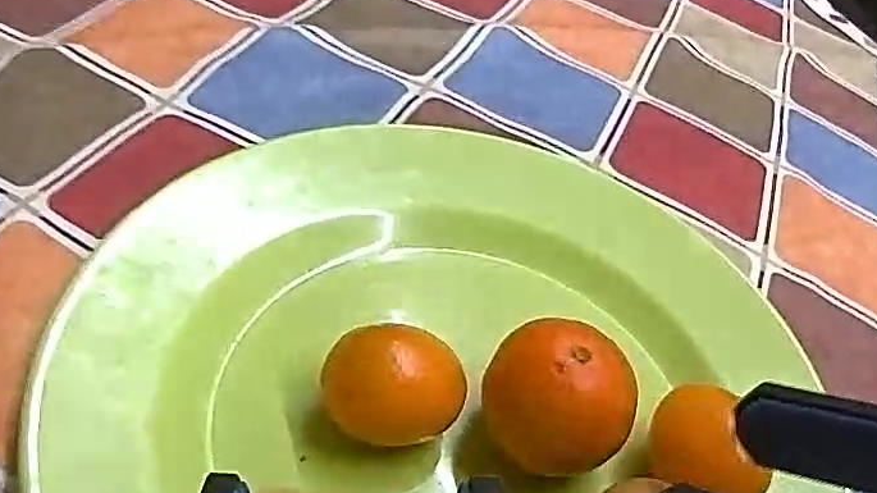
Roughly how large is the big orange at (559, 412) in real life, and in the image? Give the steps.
Physical size ~ 3.7 cm
Edge pixels: (559, 319), (559, 475)
Size in pixels = 475 - 319 = 156 px
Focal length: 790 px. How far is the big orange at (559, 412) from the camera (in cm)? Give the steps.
Depth = focal length * physical size / size in pixels = 790 * 3.7 / 156 = 18.7 cm
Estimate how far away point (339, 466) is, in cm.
19.0
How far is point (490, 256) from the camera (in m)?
0.24
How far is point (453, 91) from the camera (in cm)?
31.6
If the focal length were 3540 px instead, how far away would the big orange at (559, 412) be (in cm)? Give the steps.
Depth = focal length * physical size / size in pixels = 3540 * 3.7 / 156 = 84.0 cm
